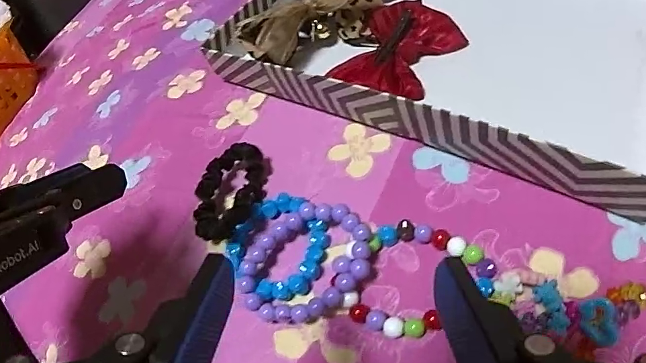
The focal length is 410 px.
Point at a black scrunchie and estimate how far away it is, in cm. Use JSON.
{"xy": [215, 226], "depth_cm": 22.0}
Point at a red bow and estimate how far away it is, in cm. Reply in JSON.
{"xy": [406, 29], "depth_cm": 27.4}
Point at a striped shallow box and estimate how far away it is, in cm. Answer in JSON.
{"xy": [600, 184], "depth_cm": 16.0}
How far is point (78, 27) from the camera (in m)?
0.637
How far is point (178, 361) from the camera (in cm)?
7.2
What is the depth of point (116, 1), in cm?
63.7
